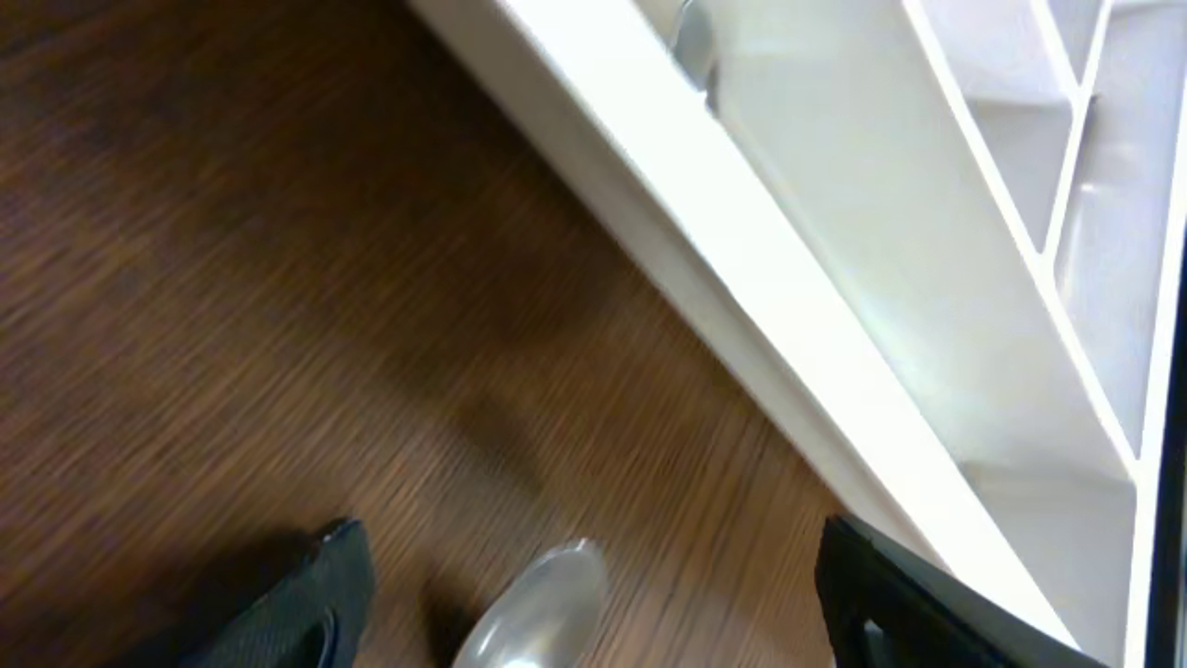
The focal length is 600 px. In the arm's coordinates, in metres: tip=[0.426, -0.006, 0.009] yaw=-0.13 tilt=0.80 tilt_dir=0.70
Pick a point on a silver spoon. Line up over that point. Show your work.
Silver spoon: at (533, 631)
Going straight down, the gripper lands at: (511, 519)
Offset right in the image ≈ 0.003 m
Offset up in the image ≈ -0.020 m
Image right, in the arm's axes = (cos(yaw), sin(yaw)) = (cos(-0.13), sin(-0.13)) = (0.992, -0.130)
Image up, in the arm's axes = (-sin(yaw), cos(yaw)) = (0.130, 0.992)
Move = offset right × image right + offset up × image up = 0.003 × (0.992, -0.130) + (-0.020) × (0.130, 0.992) = (0.000, -0.020) m
New position = tip + move = (0.426, -0.006) + (0.000, -0.020) = (0.426, -0.026) m
Distance to move = √(0.000² + (-0.020)²) = 0.02000 m
Lined up before moving (within 0.02 m)? 0.02000 ≥ 0.02, so no
